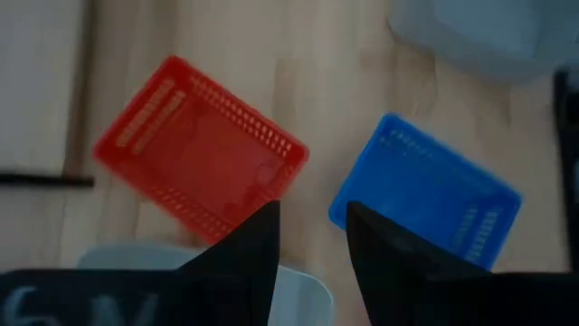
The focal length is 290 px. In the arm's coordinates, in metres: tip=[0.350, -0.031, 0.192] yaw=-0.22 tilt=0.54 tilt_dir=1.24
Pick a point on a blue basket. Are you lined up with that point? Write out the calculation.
Blue basket: at (414, 181)
Where the gripper would land: (289, 219)
Gap right in the picture ~ 0.134 m
Gap up in the picture ~ 0.040 m
Picture right, in the arm's axes = (cos(yaw), sin(yaw)) = (cos(-0.22), sin(-0.22)) = (0.976, -0.218)
Picture up, in the arm's axes = (-sin(yaw), cos(yaw)) = (0.218, 0.976)
Move = gap right * picture right + gap up * picture up = 0.134 * (0.976, -0.218) + 0.040 * (0.218, 0.976) = (0.140, 0.010) m
New position = tip + move = (0.350, -0.031) + (0.140, 0.010) = (0.490, -0.021) m
Length of the move = sqrt(0.140**2 + 0.010**2) = 0.140 m
Lined up (within 0.02 m)? 0.140 >= 0.02, so no
